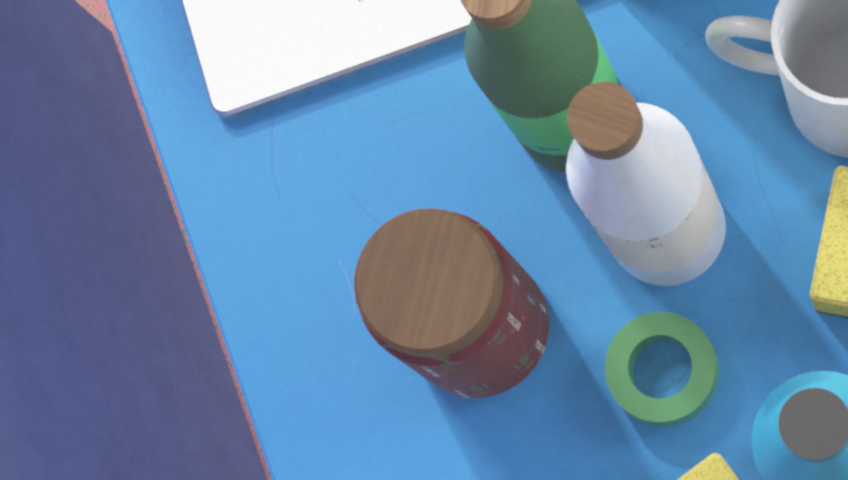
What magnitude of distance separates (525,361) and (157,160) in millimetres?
858

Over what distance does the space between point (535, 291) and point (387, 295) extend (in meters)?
0.111

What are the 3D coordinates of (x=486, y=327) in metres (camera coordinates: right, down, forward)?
(0.029, 0.040, 1.152)

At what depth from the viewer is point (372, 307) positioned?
115.4 cm

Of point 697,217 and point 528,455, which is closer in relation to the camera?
point 697,217

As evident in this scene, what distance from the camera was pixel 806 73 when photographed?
126.6 centimetres

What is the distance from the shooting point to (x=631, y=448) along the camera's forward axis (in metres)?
1.251

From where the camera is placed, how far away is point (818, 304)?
3.996 feet

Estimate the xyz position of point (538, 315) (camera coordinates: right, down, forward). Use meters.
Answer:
(0.057, 0.037, 1.234)

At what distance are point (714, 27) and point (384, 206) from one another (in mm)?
209

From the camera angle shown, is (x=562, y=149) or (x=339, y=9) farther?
(x=339, y=9)

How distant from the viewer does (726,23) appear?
1.192 m

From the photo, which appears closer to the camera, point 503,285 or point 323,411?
point 503,285

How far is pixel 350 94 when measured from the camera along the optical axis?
1.320 meters

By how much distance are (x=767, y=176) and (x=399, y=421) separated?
22.5cm

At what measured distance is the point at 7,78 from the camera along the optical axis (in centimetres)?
169.7

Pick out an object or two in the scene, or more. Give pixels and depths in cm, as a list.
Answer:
- jar (451,302): 114.6 cm
- bottle (642,186): 110.2 cm

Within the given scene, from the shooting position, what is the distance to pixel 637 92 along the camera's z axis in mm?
1287
